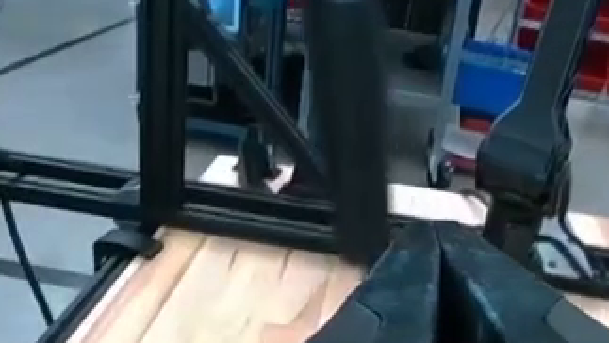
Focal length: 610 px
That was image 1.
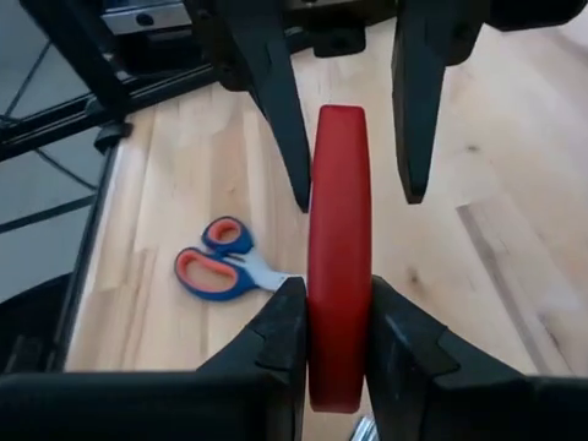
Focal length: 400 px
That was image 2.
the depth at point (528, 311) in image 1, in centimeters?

6.9

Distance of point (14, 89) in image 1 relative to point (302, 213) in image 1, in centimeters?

284.9

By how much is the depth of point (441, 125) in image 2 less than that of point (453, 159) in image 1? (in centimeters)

222.0

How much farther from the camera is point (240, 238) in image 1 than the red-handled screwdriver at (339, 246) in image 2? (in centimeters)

55.6

